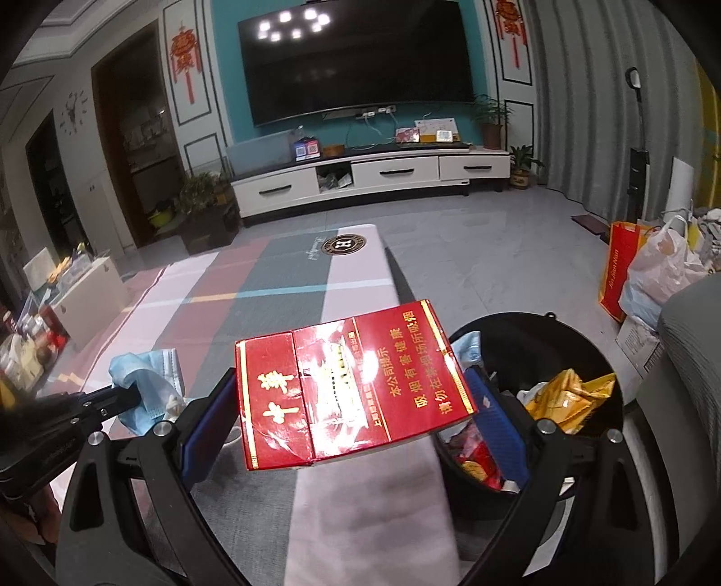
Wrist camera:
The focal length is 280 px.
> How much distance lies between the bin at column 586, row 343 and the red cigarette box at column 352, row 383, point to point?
0.304 meters
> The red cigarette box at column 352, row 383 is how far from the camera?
0.101 meters
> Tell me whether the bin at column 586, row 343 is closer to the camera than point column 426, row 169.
yes
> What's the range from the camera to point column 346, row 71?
1.516 meters
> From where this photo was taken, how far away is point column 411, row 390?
0.098 meters
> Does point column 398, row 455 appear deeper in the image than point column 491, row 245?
no
